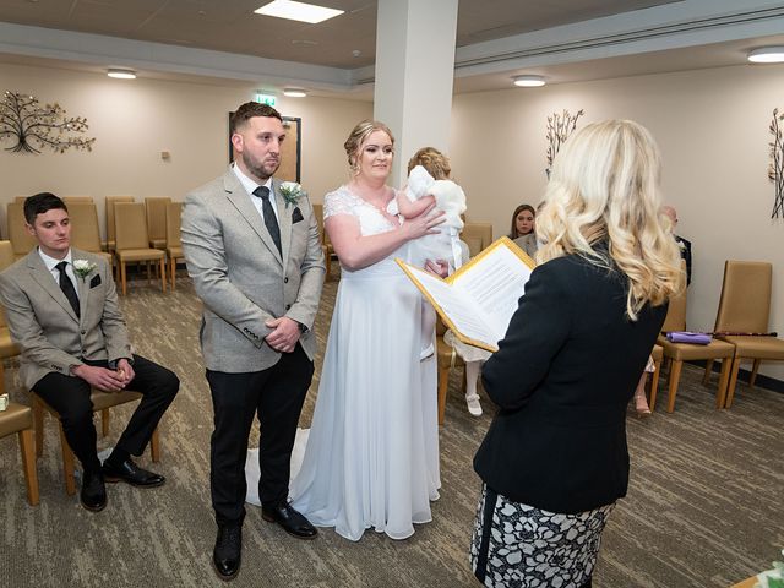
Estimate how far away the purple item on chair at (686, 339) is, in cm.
470.3
